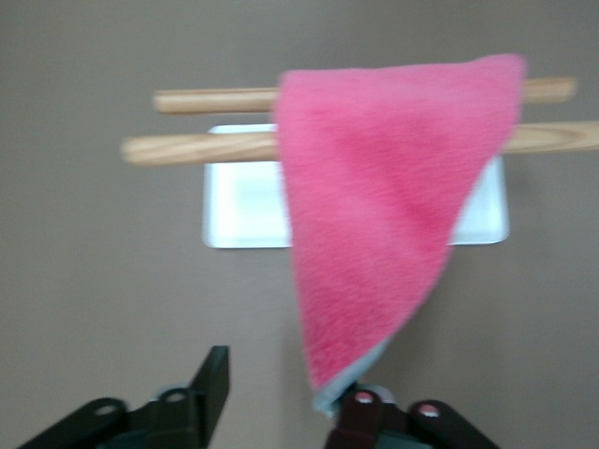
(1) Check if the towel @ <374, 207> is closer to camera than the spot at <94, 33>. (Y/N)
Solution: Y.
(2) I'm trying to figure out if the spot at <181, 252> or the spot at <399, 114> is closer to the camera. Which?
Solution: The spot at <399, 114>.
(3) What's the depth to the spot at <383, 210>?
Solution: Roughly 14.4 centimeters.
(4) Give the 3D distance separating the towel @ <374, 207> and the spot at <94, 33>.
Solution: Roughly 34.3 centimeters.
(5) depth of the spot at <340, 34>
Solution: Roughly 31.8 centimeters.
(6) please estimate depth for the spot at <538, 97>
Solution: Roughly 15.6 centimeters.
